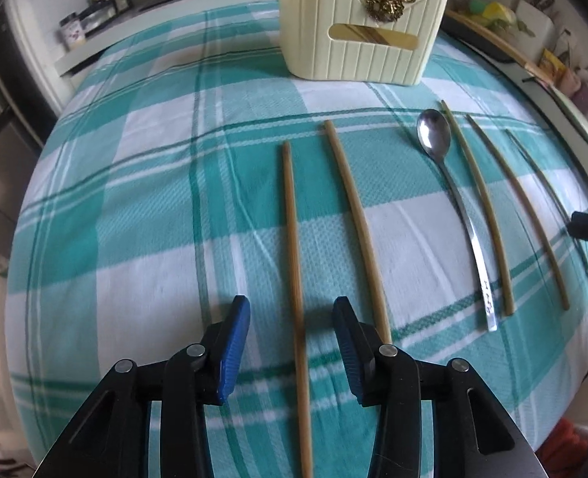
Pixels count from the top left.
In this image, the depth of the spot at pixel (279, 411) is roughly 101 millimeters.
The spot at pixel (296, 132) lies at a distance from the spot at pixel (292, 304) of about 128 millimeters.
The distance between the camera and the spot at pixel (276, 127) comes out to 181 millimeters.
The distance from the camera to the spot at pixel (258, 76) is 219 millimeters.
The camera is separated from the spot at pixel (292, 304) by 126 millimeters.
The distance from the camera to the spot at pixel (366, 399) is 66 millimeters.
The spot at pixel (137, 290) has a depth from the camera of 125 millimeters.
